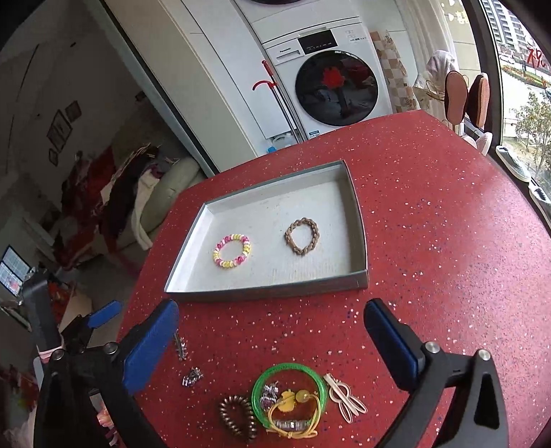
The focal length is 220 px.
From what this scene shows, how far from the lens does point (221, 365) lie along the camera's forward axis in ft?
0.714

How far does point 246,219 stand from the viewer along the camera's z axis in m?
0.391

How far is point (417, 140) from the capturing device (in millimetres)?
349

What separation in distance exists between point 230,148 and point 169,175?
0.372 metres

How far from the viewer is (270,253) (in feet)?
1.007

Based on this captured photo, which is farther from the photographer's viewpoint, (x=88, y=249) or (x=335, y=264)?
(x=88, y=249)

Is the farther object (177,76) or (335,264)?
(177,76)

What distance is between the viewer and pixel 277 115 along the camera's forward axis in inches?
50.86

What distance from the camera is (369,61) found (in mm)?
914

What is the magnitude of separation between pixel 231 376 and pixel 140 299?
0.966ft

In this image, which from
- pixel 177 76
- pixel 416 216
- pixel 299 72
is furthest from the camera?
pixel 299 72

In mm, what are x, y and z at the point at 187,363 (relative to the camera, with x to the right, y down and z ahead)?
(-117, 185, 234)

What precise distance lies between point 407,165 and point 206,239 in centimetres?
39.1

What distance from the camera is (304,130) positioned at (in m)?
1.308

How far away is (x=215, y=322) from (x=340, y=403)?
0.619 feet

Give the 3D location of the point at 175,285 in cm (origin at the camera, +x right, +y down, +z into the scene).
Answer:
(-16.2, 9.9, 32.1)

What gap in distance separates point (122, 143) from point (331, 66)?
5.431ft

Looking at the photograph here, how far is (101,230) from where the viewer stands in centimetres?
110.4

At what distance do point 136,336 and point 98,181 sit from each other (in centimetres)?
232.4

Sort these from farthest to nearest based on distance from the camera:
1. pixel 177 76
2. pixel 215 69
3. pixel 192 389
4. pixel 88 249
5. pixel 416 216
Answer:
pixel 88 249 > pixel 215 69 > pixel 177 76 > pixel 416 216 > pixel 192 389

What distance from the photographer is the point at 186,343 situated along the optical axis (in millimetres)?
258

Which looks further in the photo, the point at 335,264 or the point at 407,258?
the point at 335,264

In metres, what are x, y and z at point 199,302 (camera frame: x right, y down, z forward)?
(-0.115, 0.117, 0.303)
